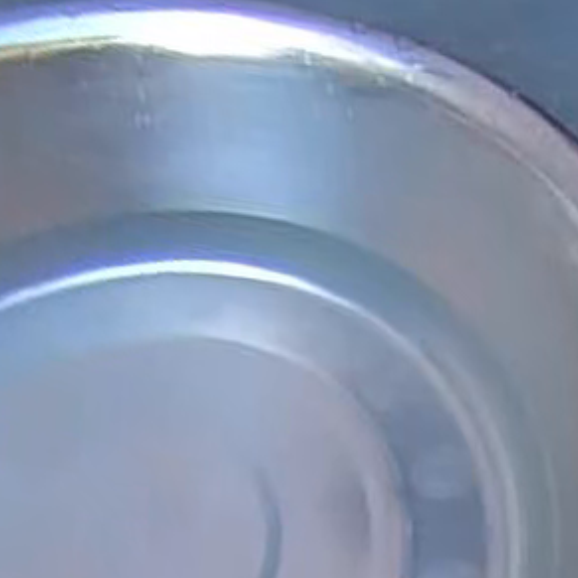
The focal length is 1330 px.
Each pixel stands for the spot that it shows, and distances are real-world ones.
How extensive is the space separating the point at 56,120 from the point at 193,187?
68 mm

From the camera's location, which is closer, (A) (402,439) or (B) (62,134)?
(A) (402,439)

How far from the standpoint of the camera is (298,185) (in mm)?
608

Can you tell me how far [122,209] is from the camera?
624 mm

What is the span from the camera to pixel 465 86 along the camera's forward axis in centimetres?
54.7

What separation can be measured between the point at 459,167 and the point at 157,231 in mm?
150

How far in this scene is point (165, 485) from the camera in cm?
56.4

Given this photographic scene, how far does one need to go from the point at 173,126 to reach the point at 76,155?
46mm

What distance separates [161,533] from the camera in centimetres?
54.9

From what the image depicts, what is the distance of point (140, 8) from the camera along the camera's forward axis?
58.9 centimetres

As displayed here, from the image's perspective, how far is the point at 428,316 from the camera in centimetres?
57.7

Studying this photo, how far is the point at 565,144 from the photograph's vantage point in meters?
0.510

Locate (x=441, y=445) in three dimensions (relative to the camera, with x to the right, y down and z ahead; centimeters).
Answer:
(6.3, 6.4, 54.8)

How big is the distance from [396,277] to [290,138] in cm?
7.9

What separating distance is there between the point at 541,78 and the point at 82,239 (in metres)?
0.274

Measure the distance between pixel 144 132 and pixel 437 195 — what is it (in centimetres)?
14.0

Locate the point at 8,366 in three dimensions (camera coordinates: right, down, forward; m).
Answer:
(-0.122, 0.033, 0.609)

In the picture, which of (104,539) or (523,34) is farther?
(523,34)

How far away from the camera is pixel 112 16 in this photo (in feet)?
1.933

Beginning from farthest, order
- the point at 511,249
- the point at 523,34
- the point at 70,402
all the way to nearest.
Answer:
the point at 523,34 → the point at 70,402 → the point at 511,249

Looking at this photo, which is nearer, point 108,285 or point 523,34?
point 108,285

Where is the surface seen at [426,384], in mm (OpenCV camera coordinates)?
(58, 40, 564)

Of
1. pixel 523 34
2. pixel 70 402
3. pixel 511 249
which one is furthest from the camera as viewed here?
pixel 523 34
